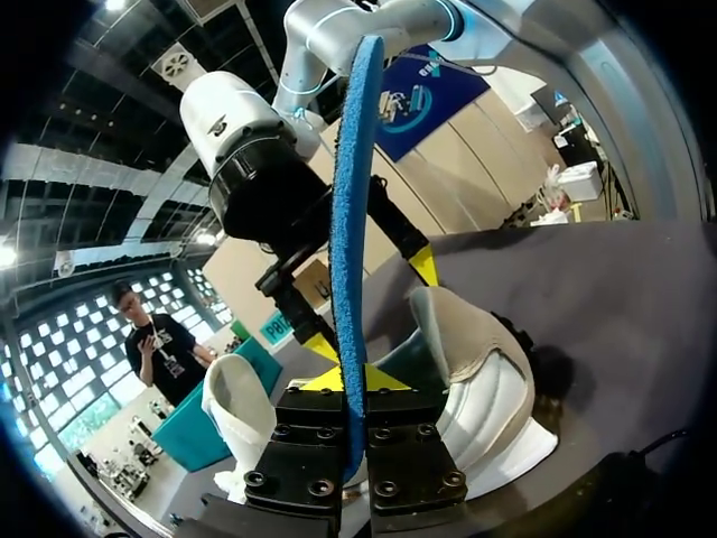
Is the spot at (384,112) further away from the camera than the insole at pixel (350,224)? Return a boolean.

True

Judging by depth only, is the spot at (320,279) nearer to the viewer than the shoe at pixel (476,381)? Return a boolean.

False

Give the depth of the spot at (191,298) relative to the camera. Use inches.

Around 240.3 in.

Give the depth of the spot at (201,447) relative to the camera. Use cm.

Around 32.1 cm.

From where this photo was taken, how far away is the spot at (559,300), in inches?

Around 6.3 in.

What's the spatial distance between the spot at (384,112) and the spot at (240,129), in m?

Around 1.835 m.

